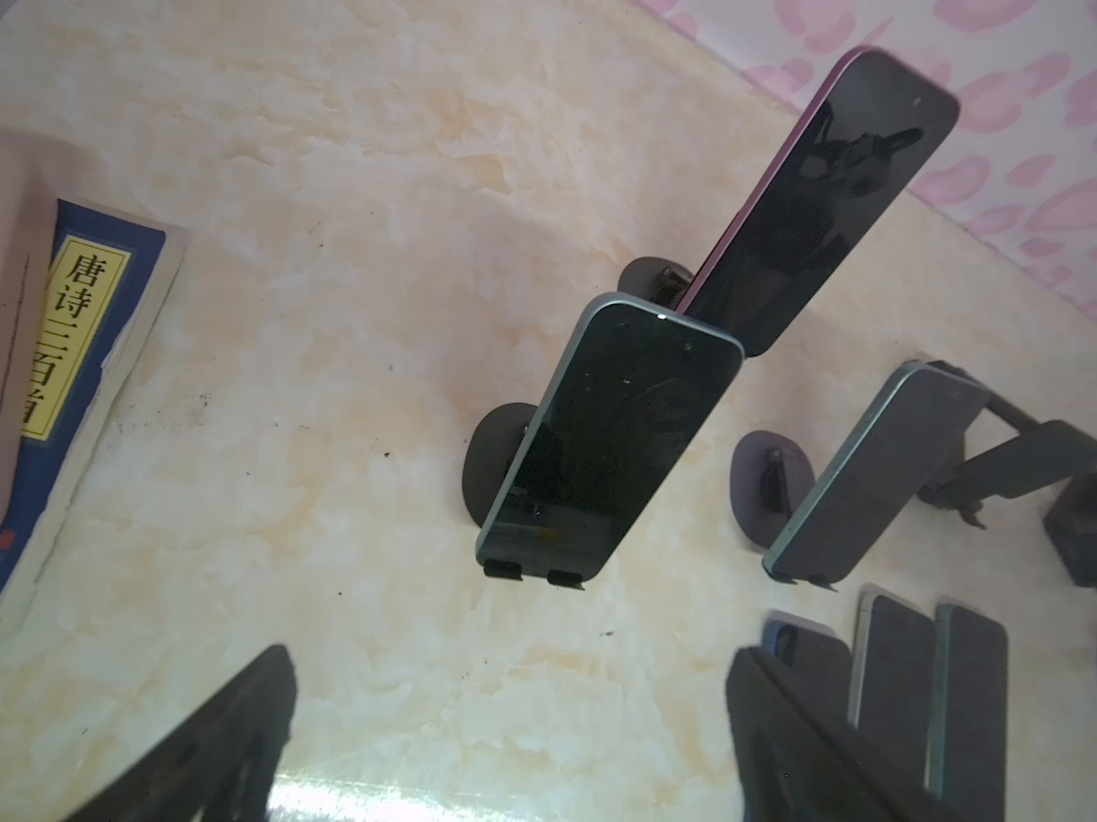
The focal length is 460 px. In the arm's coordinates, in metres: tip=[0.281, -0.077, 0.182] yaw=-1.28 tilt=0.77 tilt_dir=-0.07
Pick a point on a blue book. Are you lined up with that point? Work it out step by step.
Blue book: pixel (83, 398)
Spot straight below the gripper: (402, 586)
Gap right in the picture ≈ -0.149 m
Gap up in the picture ≈ 0.083 m
Picture right, in the arm's axes = (cos(yaw), sin(yaw)) = (cos(-1.28), sin(-1.28)) = (0.287, -0.958)
Picture up, in the arm's axes = (-sin(yaw), cos(yaw)) = (0.958, 0.287)
Move = gap right × picture right + gap up × picture up = -0.149 × (0.287, -0.958) + 0.083 × (0.958, 0.287) = (0.037, 0.167) m
Target = tip + move = (0.281, -0.077) + (0.037, 0.167) = (0.318, 0.090) m
Distance to move = √(0.037² + 0.167²) = 0.171 m
Lined up (within 0.02 m)? 0.171 ≥ 0.02, so no
